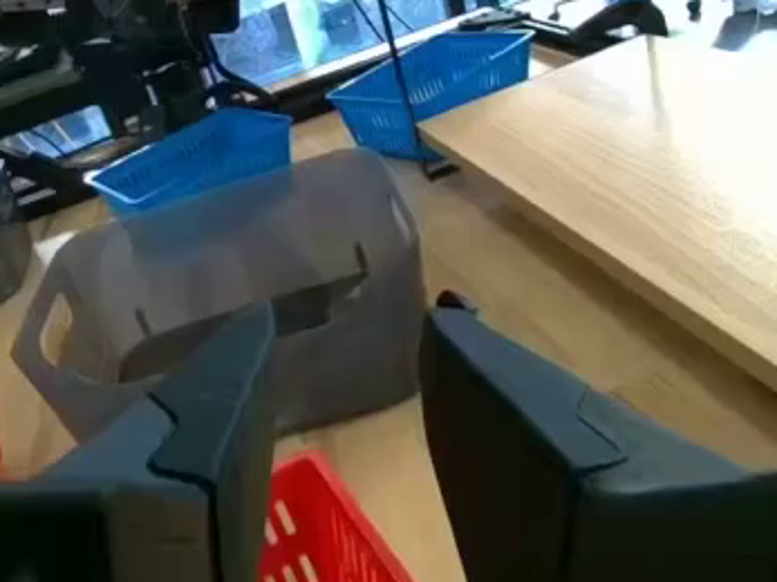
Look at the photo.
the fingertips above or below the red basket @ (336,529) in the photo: above
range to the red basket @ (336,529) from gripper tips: 15 centimetres
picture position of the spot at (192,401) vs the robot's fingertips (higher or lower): lower
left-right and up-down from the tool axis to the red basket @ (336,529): right: 1 centimetre; down: 12 centimetres
